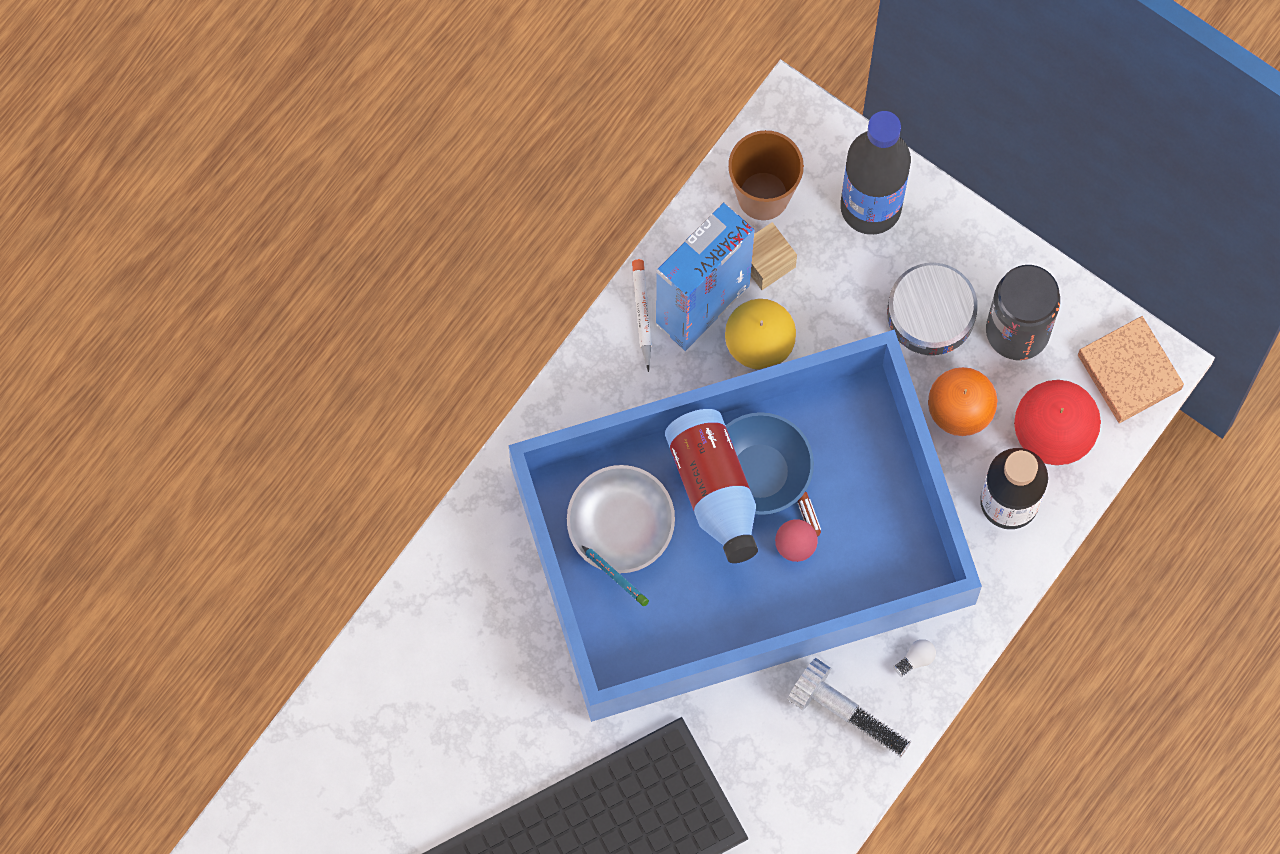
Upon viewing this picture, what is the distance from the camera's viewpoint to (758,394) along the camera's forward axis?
408.7cm

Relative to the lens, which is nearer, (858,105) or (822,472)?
(822,472)

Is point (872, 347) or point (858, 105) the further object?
point (858, 105)

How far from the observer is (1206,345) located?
4807mm

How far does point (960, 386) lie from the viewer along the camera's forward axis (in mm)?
4060

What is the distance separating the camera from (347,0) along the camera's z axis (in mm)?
5194

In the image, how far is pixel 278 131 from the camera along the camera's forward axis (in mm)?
5150

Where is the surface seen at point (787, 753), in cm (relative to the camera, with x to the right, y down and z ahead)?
(13.8, 30.5, 402.8)

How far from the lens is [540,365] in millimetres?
5074

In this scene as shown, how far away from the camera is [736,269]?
4043 millimetres

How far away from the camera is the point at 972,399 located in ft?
13.31

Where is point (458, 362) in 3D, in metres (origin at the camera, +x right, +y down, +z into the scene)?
(-0.214, -0.076, 5.075)

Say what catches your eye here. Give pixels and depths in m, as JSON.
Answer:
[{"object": "cup", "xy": [765, 173], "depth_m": 4.174}, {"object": "can", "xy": [932, 309], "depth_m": 4.106}]

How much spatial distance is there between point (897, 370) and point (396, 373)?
115.2cm

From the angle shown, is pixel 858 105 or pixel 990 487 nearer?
pixel 990 487

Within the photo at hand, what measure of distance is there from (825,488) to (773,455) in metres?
0.06

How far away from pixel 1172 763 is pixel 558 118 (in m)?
1.06

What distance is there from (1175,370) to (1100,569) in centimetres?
93.3
